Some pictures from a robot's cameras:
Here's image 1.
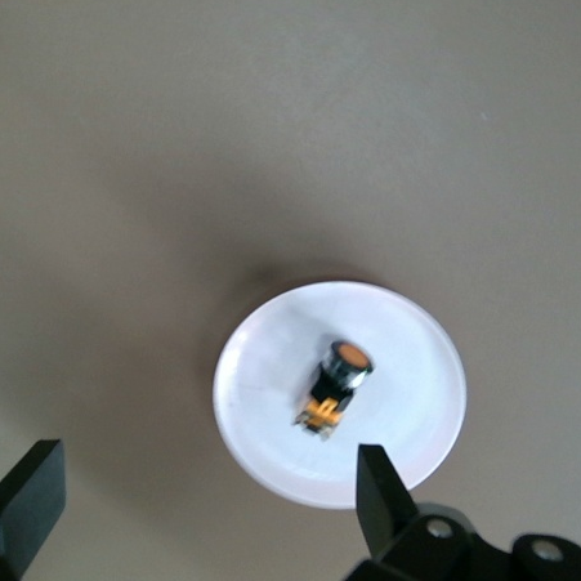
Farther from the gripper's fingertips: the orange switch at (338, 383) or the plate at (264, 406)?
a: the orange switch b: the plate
b

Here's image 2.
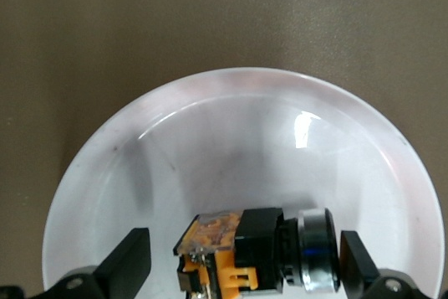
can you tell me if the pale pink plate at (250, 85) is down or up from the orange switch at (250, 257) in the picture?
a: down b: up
b

